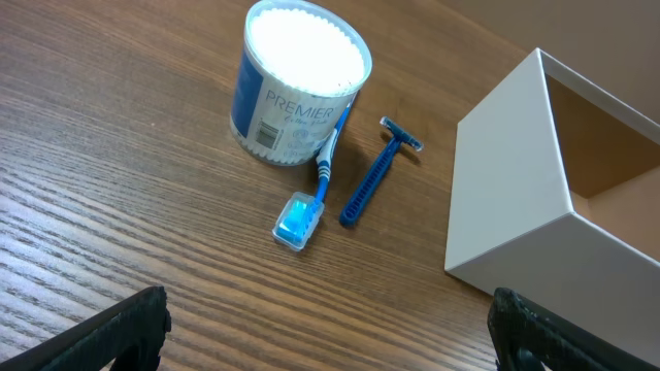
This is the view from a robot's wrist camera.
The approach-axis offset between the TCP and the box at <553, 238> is 8.6 centimetres.
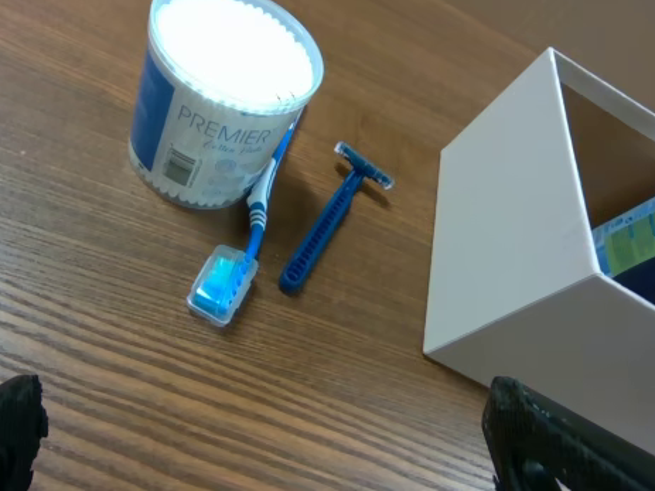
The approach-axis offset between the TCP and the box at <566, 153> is 14.4 centimetres.
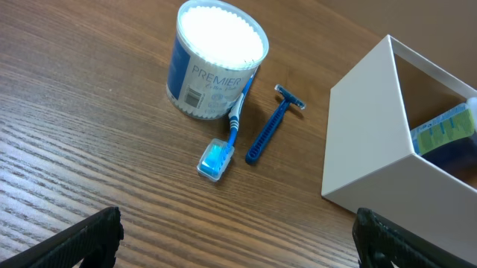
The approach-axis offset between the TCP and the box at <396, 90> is 14.4 centimetres.
